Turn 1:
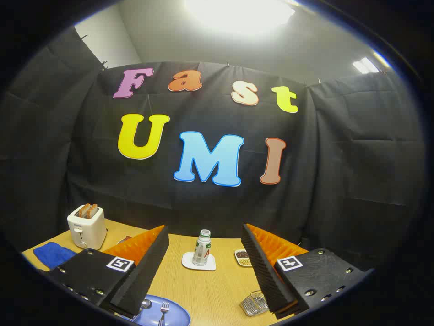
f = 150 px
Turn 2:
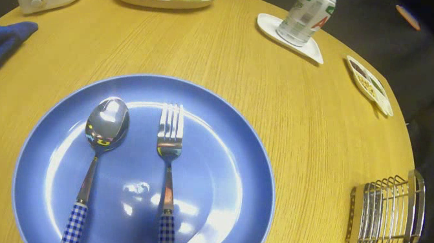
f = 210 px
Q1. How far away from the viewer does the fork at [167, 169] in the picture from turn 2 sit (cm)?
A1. around 16.6 cm

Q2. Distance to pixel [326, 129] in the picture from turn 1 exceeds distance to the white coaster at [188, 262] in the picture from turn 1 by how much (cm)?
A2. around 29.5 cm

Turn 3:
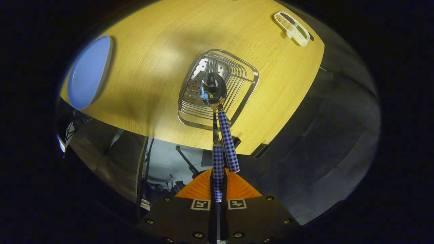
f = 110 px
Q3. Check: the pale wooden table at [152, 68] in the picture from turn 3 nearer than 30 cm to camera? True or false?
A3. true

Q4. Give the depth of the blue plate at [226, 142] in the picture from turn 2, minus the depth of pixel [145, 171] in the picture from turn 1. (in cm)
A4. -55.4 cm

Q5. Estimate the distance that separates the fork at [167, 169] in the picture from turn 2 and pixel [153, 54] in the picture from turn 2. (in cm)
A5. around 17.1 cm

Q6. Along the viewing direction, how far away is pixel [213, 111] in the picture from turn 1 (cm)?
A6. around 80.9 cm

